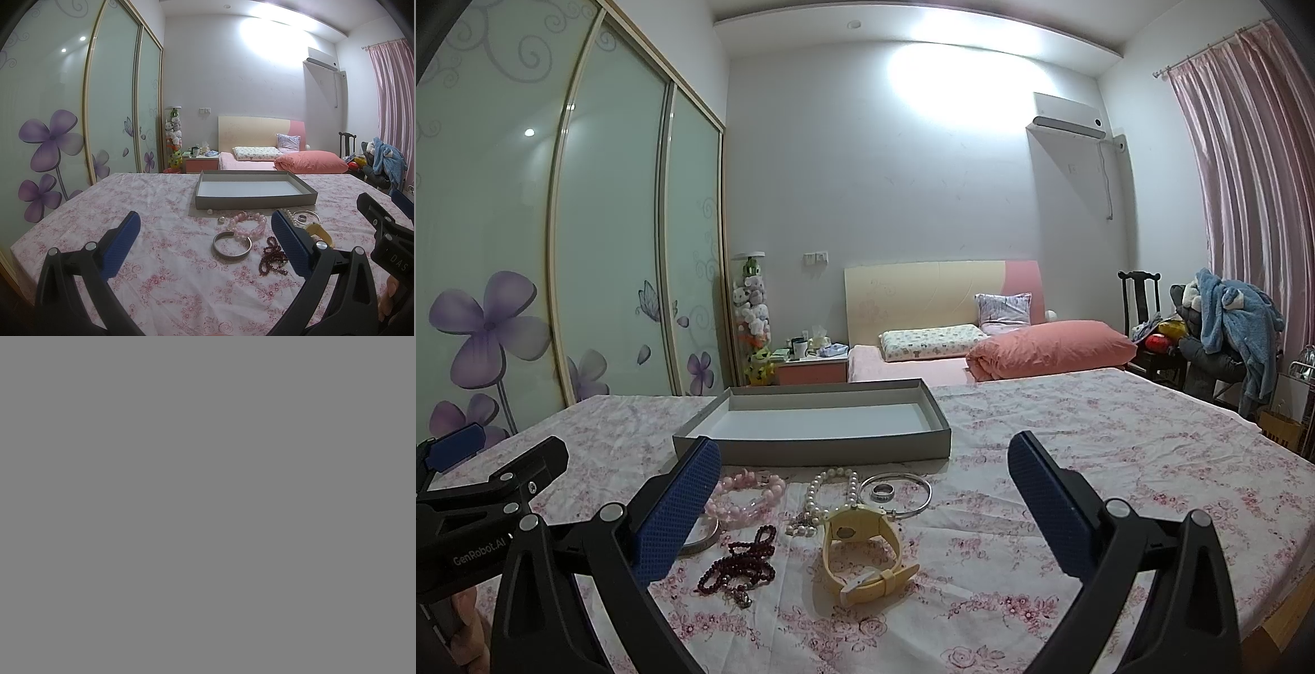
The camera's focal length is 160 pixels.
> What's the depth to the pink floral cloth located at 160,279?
about 7.0 inches
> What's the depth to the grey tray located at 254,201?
about 14.1 inches
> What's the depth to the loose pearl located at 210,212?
about 14.1 inches
